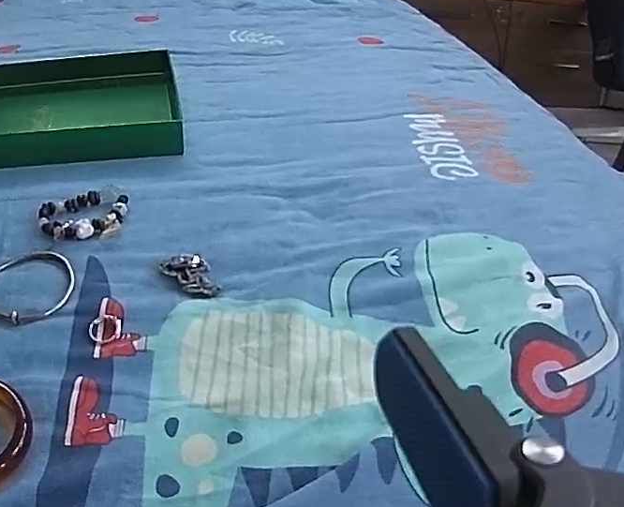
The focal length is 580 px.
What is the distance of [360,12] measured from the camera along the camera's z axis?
102.3cm

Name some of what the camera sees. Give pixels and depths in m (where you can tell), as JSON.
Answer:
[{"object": "metal charm", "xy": [189, 275], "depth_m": 0.381}, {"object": "beaded bracelet", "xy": [83, 215]}, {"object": "silver bangle", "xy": [25, 288]}, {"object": "empty green tray", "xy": [35, 152], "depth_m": 0.474}, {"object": "amber bangle", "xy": [2, 442]}]

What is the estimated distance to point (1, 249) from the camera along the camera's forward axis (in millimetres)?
386

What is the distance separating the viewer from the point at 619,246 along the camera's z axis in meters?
0.44

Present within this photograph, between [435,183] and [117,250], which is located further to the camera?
[435,183]

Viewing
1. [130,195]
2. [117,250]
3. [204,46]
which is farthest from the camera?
[204,46]

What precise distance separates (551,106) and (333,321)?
6.177 feet

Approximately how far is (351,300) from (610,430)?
192 millimetres

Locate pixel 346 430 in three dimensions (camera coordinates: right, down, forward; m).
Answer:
(0.022, 0.097, 0.308)

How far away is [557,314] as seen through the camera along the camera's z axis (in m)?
0.38

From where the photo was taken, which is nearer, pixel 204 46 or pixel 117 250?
pixel 117 250

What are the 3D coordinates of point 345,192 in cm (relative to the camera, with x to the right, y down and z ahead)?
(2.8, -5.0, 48.5)

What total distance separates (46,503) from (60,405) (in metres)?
0.06

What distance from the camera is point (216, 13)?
950 mm

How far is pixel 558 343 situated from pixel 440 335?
0.273ft

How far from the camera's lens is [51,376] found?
30.9 cm

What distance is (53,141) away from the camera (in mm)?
474

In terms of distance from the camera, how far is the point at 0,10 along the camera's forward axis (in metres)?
0.97
